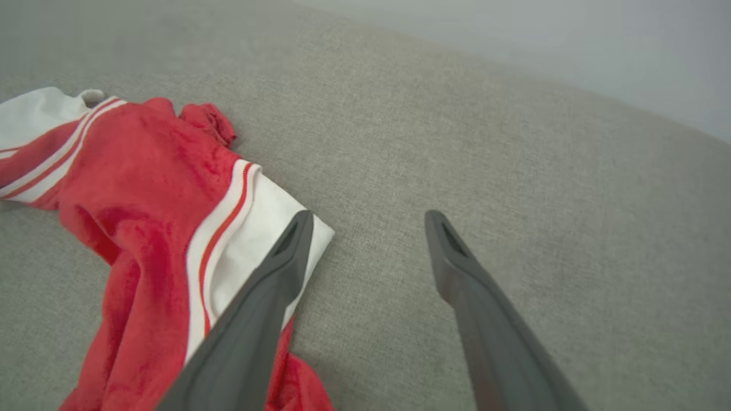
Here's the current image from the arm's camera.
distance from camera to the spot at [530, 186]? approximately 21.8 cm
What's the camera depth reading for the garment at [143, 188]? approximately 14.4 cm
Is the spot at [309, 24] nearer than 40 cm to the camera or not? yep
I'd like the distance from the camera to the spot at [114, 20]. approximately 29.6 cm
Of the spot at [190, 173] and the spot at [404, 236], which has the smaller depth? the spot at [190, 173]
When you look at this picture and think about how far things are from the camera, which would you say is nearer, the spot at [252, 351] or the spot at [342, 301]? the spot at [252, 351]
